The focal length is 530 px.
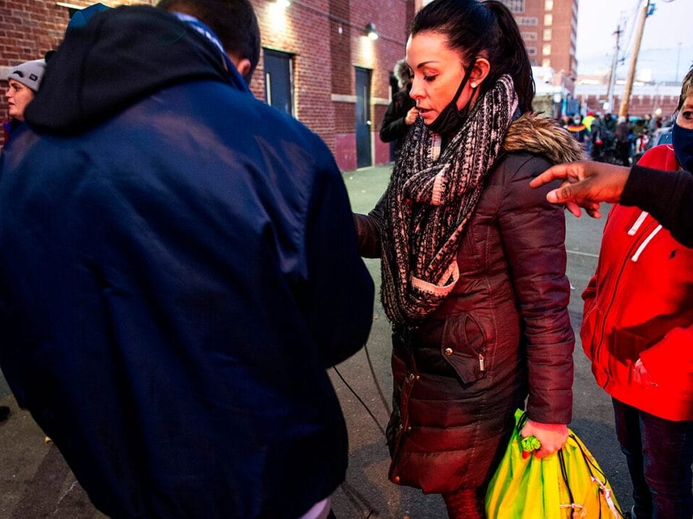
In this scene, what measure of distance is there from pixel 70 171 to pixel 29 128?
0.18m

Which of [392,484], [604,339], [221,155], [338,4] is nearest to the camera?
[221,155]

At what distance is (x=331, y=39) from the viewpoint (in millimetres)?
13955

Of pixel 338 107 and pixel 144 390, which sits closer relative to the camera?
pixel 144 390

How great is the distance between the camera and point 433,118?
1.74 meters

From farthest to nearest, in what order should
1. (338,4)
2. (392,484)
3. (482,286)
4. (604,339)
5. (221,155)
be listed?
(338,4) > (392,484) > (604,339) > (482,286) > (221,155)

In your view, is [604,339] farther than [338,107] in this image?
No

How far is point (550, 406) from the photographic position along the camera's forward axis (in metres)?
1.62

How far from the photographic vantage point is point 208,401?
1.00m

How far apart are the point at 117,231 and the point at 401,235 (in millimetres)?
1024

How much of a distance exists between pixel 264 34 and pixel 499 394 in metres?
11.2

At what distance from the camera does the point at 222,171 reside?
0.91 m

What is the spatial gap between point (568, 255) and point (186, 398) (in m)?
6.74

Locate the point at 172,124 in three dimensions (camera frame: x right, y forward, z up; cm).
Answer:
(-30, 91, 23)

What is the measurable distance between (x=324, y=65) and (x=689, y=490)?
13227 mm

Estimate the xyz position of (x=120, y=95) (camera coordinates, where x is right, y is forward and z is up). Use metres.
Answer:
(-0.38, 0.89, 0.28)

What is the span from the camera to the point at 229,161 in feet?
3.01

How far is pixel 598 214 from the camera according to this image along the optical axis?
137 centimetres

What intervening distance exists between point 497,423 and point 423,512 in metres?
1.07

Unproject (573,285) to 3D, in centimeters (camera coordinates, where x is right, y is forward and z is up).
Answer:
(249, 593, -28)

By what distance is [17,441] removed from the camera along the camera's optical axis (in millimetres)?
3148

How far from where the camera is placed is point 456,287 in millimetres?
1677
